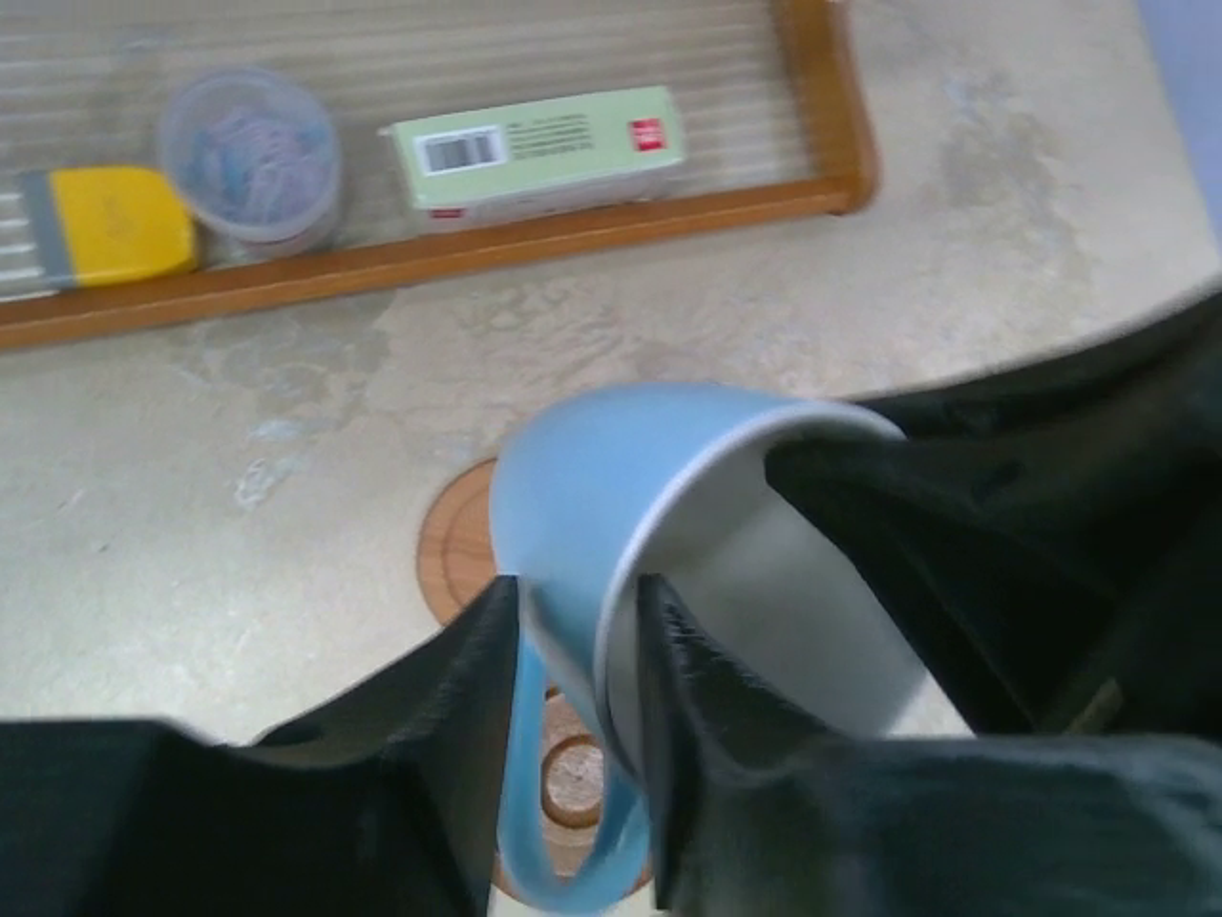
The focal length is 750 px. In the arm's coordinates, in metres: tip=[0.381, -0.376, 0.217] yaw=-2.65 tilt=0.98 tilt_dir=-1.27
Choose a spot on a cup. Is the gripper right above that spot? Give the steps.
Cup: at (631, 482)
Going straight down, the gripper lands at: (579, 589)
Gap right in the picture ≈ 0.005 m
Gap up in the picture ≈ 0.020 m
Picture right, in the arm's axes = (cos(yaw), sin(yaw)) = (cos(-2.65), sin(-2.65)) = (-0.882, -0.472)
Picture up, in the arm's axes = (-sin(yaw), cos(yaw)) = (0.472, -0.882)
Move = gap right × picture right + gap up × picture up = 0.005 × (-0.882, -0.472) + 0.020 × (0.472, -0.882) = (0.005, -0.020) m
New position = tip + move = (0.381, -0.376) + (0.005, -0.020) = (0.386, -0.396) m
Distance to move = √(0.005² + (-0.020)²) = 0.021 m
Lined up (within 0.02 m)? 0.021 ≥ 0.02, so no
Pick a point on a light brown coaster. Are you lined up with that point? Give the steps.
Light brown coaster: at (455, 568)
Going straight down, the gripper lands at: (579, 589)
Gap right in the picture ≈ -0.012 m
Gap up in the picture ≈ 0.001 m
Picture right, in the arm's axes = (cos(yaw), sin(yaw)) = (cos(-2.65), sin(-2.65)) = (-0.882, -0.472)
Picture up, in the arm's axes = (-sin(yaw), cos(yaw)) = (0.472, -0.882)
Move = gap right × picture right + gap up × picture up = -0.012 × (-0.882, -0.472) + 0.001 × (0.472, -0.882) = (0.011, 0.005) m
New position = tip + move = (0.381, -0.376) + (0.011, 0.005) = (0.392, -0.371) m
Distance to move = √(0.011² + 0.005²) = 0.012 m
Lined up (within 0.02 m)? 0.012 < 0.02, so yes
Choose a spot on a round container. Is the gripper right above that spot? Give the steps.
Round container: at (249, 144)
Going straight down, the gripper lands at: (579, 589)
Gap right in the picture ≈ -0.096 m
Gap up in the picture ≈ 0.162 m
Picture right, in the arm's axes = (cos(yaw), sin(yaw)) = (cos(-2.65), sin(-2.65)) = (-0.882, -0.472)
Picture up, in the arm's axes = (-sin(yaw), cos(yaw)) = (0.472, -0.882)
Move = gap right × picture right + gap up × picture up = -0.096 × (-0.882, -0.472) + 0.162 × (0.472, -0.882) = (0.161, -0.098) m
New position = tip + move = (0.381, -0.376) + (0.161, -0.098) = (0.542, -0.474) m
Distance to move = √(0.161² + (-0.098)²) = 0.188 m
Lined up (within 0.02 m)? 0.188 ≥ 0.02, so no
